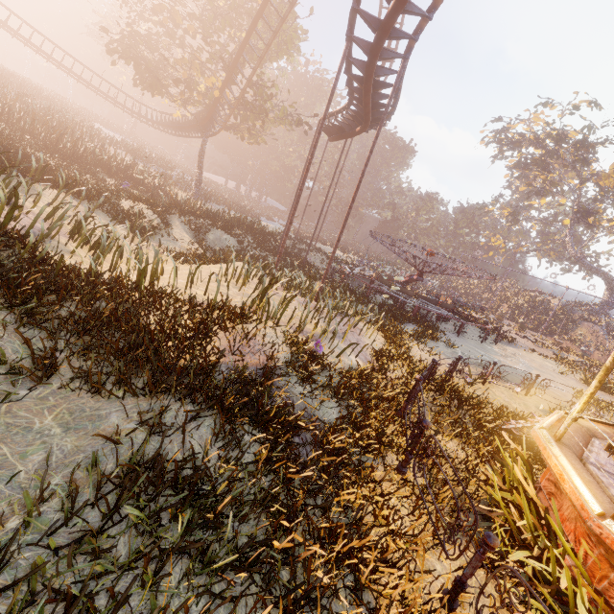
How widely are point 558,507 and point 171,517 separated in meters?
5.76

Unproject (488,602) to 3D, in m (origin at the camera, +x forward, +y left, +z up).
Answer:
(4.14, -2.45, -4.00)

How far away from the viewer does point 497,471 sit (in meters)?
6.52

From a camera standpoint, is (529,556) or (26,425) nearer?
(26,425)

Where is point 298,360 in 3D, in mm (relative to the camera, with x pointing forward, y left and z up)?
(7016, 186, -1217)

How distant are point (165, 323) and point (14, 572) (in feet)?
13.3

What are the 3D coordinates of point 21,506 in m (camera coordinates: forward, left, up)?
(2.52, 2.34, -1.63)

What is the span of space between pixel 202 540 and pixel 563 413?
757cm

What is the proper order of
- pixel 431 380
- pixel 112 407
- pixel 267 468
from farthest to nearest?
pixel 431 380 > pixel 267 468 > pixel 112 407

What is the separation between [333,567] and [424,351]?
10.8m

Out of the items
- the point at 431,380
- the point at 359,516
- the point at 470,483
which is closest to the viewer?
the point at 359,516

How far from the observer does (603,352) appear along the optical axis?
3503 cm

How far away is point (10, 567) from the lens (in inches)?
84.5

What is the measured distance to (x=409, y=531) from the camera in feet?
15.0

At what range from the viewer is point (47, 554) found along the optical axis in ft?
7.14

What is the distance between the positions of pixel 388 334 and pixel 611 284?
48172 millimetres

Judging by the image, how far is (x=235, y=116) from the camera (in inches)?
1075

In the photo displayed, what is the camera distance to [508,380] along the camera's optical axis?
13.2 meters

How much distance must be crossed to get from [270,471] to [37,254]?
619 cm

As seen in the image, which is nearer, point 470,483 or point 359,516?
point 359,516

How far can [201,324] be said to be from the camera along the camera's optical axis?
5996 mm

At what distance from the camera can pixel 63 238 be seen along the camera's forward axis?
8906 mm

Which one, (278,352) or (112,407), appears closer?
(112,407)
